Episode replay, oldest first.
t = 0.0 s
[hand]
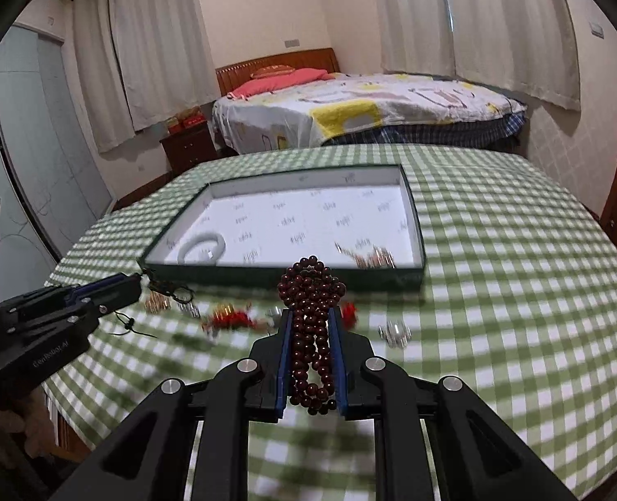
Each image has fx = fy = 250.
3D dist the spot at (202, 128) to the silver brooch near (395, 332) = 2.29 meters
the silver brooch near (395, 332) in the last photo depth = 0.18 meters
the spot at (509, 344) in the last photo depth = 0.14 meters
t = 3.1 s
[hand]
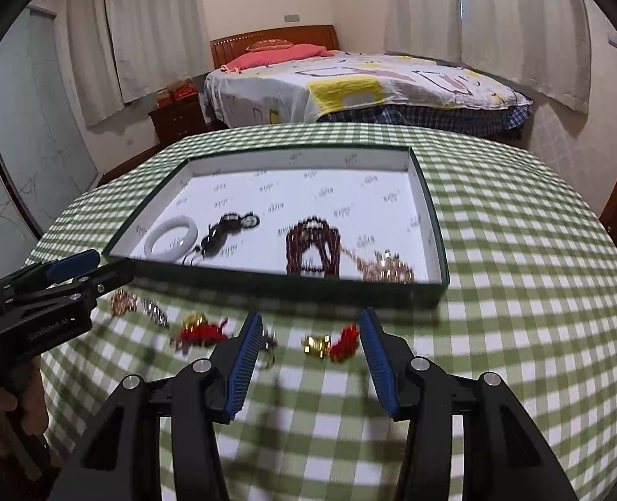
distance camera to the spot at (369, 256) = 0.21 meters
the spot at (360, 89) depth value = 0.55 meters
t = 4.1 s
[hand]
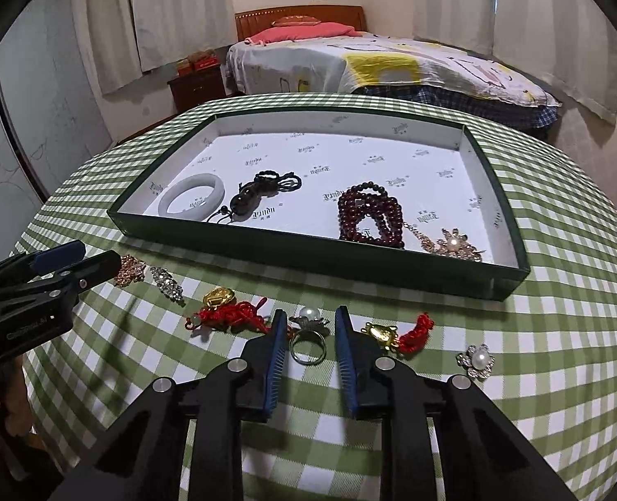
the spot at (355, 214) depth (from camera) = 0.17 meters
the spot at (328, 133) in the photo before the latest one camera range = 0.46 meters
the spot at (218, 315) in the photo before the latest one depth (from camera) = 0.19 meters
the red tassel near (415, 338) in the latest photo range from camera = 0.11 meters
